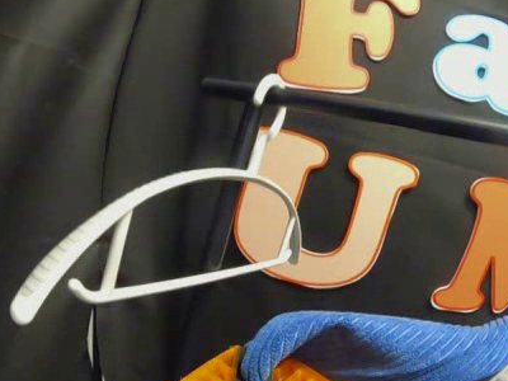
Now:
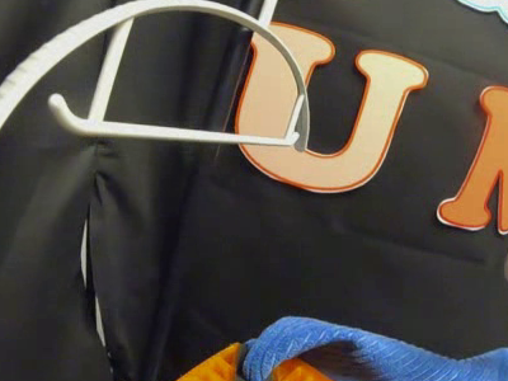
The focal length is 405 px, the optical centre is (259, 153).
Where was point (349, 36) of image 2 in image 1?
[342, 138]
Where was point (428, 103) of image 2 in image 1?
[420, 199]
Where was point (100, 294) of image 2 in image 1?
[107, 373]
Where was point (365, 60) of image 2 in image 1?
[357, 163]
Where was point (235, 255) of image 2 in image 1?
hidden
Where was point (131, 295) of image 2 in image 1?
[136, 377]
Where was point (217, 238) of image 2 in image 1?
[219, 328]
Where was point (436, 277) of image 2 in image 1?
hidden
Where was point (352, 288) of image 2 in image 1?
hidden
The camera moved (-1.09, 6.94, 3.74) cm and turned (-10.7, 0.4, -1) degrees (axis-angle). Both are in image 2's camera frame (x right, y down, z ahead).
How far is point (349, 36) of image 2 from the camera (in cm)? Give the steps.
In image 1: (342, 138)
Lens distortion: too large to triangulate
Estimated depth ≈ 71.7 cm
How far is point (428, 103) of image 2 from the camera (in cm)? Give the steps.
In image 1: (420, 199)
Lens distortion: too large to triangulate
Estimated depth ≈ 70.3 cm
